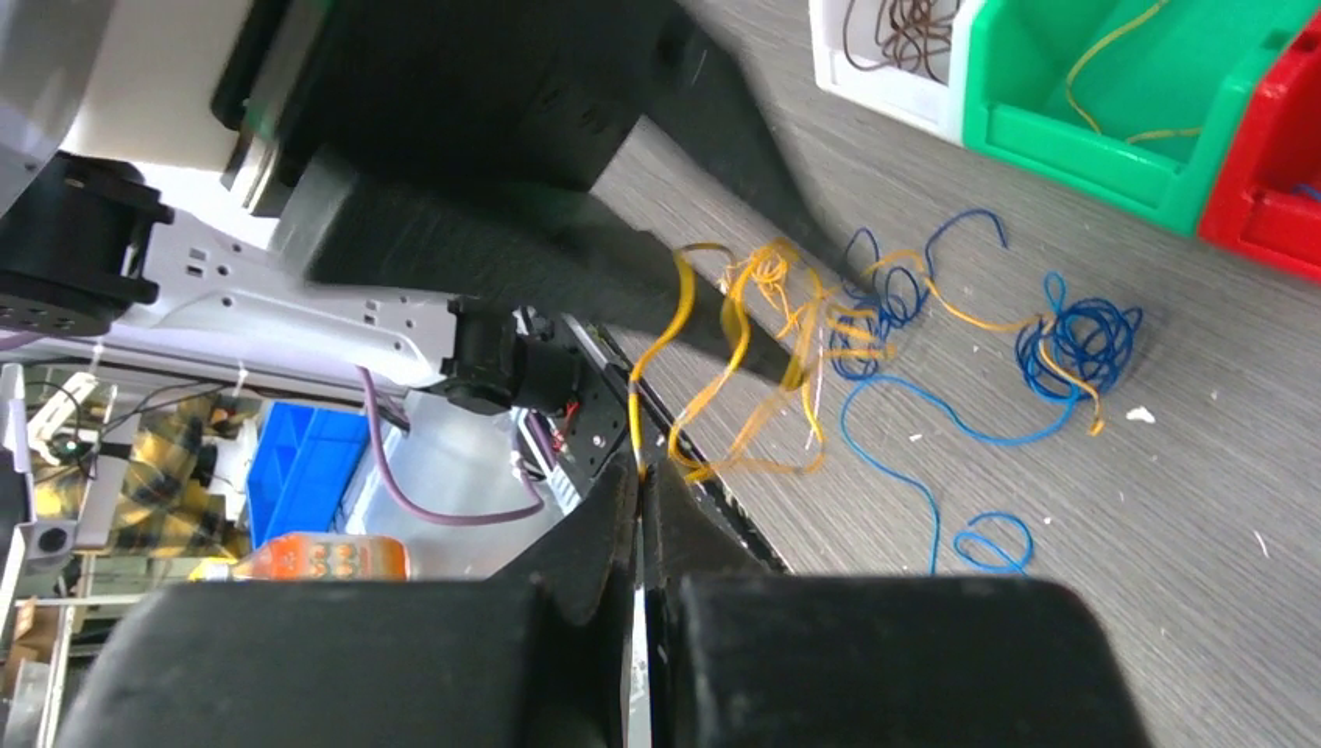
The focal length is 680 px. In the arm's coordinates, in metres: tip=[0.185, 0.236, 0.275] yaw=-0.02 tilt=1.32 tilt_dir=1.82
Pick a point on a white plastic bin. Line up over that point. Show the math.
White plastic bin: pixel (915, 100)
Where the gripper would land: (1037, 545)
Offset right in the picture ≈ -0.006 m
Offset up in the picture ≈ 0.240 m
Picture right, in the arm's axes = (cos(yaw), sin(yaw)) = (cos(-0.02), sin(-0.02)) = (1.000, -0.020)
Picture up, in the arm's axes = (-sin(yaw), cos(yaw)) = (0.020, 1.000)
Move = offset right · picture right + offset up · picture up = -0.006 · (1.000, -0.020) + 0.240 · (0.020, 1.000) = (-0.001, 0.240) m
Goal = tip + move = (0.185, 0.236) + (-0.001, 0.240) = (0.184, 0.476) m
Length of the move = √((-0.001)² + 0.240²) = 0.240 m
Lined up to begin with (within 0.02 m)? 0.240 ≥ 0.02, so no
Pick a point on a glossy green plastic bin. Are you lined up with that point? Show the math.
Glossy green plastic bin: pixel (1172, 78)
Where the gripper would land: (1037, 545)
Offset right in the picture ≈ 0.100 m
Offset up in the picture ≈ 0.207 m
Picture right, in the arm's axes = (cos(yaw), sin(yaw)) = (cos(-0.02), sin(-0.02)) = (1.000, -0.020)
Picture up, in the arm's axes = (-sin(yaw), cos(yaw)) = (0.020, 1.000)
Move = offset right · picture right + offset up · picture up = 0.100 · (1.000, -0.020) + 0.207 · (0.020, 1.000) = (0.104, 0.205) m
Goal = tip + move = (0.185, 0.236) + (0.104, 0.205) = (0.289, 0.441) m
Length of the move = √(0.104² + 0.205²) = 0.230 m
Lined up (within 0.02 m)? 0.230 ≥ 0.02, so no
